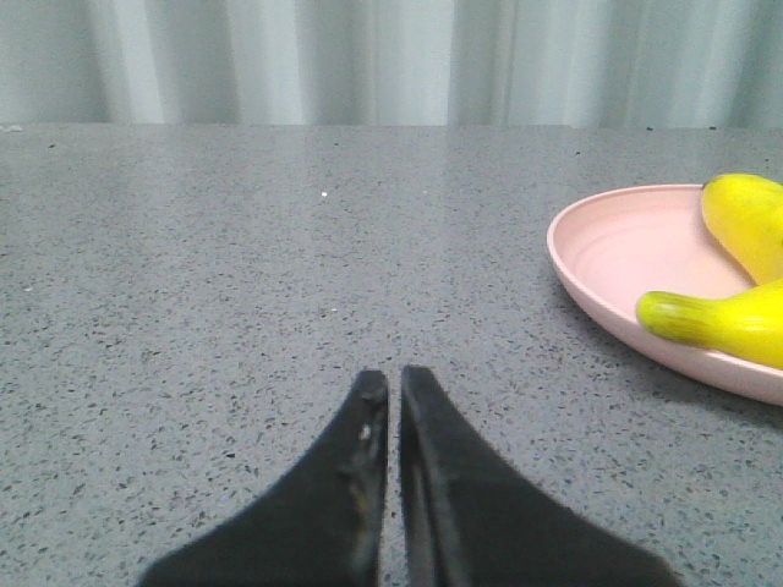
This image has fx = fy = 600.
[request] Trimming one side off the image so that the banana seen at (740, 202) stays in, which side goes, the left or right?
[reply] Left.
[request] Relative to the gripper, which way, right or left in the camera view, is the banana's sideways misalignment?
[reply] Right.
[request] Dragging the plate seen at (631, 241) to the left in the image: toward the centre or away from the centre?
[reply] Toward the centre.
